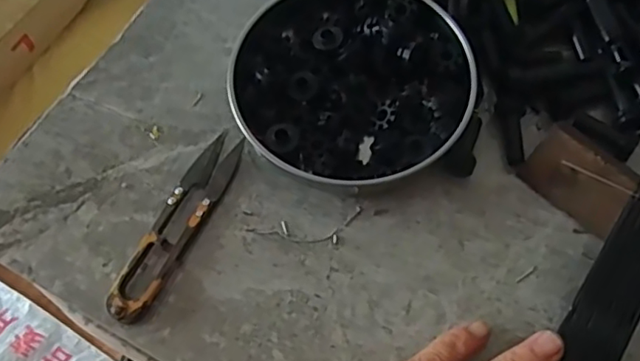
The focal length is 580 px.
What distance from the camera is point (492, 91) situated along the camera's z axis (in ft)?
1.18

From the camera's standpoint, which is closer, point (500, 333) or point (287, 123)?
point (500, 333)

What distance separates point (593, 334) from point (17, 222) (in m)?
0.31

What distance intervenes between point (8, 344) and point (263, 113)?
965mm

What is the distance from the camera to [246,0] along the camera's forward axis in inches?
15.65

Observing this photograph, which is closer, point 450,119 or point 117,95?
point 450,119

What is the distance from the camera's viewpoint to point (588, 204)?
1.033 feet

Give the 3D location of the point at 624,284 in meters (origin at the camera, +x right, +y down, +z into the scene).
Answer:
(0.153, 0.052, 0.284)

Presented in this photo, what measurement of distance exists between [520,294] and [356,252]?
91 millimetres

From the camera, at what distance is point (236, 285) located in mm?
314

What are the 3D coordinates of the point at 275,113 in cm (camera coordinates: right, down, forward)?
(-2.5, -3.8, 33.6)

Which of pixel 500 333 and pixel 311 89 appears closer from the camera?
pixel 500 333

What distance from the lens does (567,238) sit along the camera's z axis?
31.8 centimetres

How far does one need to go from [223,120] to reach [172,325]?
0.12 metres

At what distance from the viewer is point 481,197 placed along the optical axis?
33.0 cm

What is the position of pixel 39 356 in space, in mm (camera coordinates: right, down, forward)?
(-498, 314, 1065)

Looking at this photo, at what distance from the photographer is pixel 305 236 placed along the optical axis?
1.066 ft

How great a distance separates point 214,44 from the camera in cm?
38.3

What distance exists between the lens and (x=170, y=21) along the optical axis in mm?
392

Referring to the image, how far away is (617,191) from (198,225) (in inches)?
8.98

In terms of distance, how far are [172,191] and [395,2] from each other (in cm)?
17.7
